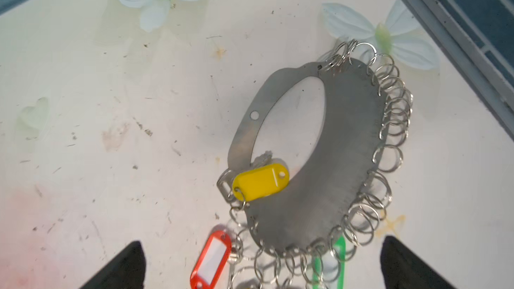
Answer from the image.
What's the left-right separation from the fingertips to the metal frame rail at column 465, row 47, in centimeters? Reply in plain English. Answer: I need to move sideways to line up with the metal frame rail at column 465, row 47, and the move is 22.7 centimeters right.
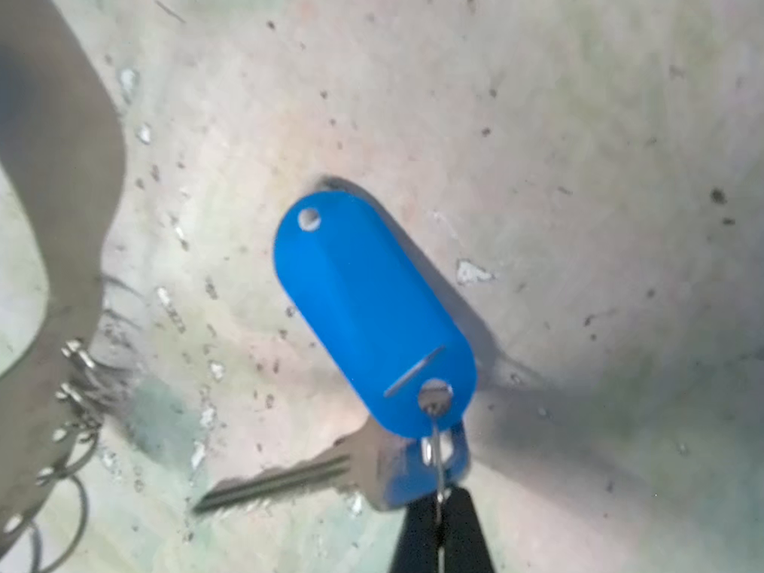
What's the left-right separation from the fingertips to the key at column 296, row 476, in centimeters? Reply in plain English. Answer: I need to move sideways to line up with the key at column 296, row 476, and the move is 3.2 centimeters left.
